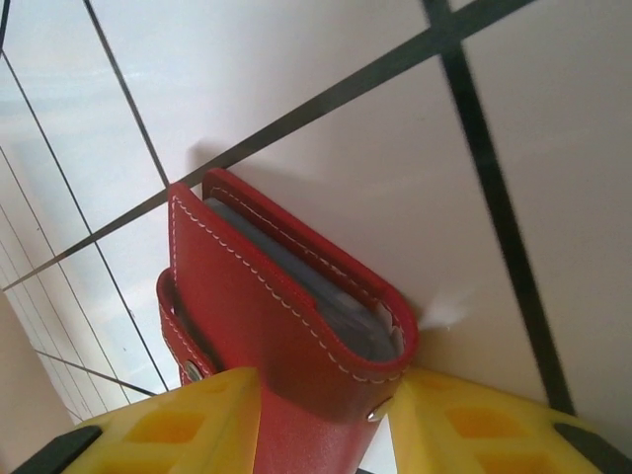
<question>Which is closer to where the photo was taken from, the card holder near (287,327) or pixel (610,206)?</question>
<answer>pixel (610,206)</answer>
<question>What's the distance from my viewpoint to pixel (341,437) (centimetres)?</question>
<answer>8.4 centimetres</answer>
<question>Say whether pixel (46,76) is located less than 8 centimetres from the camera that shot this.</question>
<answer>nope</answer>
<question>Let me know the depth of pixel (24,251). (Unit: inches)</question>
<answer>13.5 inches</answer>
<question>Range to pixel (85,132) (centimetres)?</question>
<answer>15.7 centimetres</answer>
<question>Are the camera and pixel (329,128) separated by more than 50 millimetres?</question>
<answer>yep</answer>
